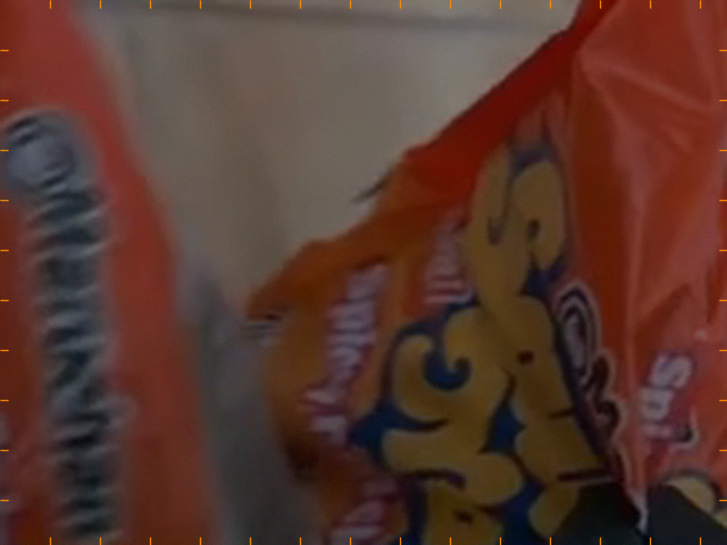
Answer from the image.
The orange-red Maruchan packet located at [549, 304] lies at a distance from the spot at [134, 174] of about 4 cm.
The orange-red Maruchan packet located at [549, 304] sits 11 cm from the camera.
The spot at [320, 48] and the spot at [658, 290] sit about 16 cm from each other.
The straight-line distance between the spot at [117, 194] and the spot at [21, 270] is 1 cm.
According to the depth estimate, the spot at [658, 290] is 10 cm from the camera.
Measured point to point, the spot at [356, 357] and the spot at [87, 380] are 4 cm apart.
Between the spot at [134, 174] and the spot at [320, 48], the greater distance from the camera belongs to the spot at [320, 48].
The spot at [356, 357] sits 13 cm from the camera.
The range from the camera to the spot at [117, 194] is 10 cm.
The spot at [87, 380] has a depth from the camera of 9 cm.
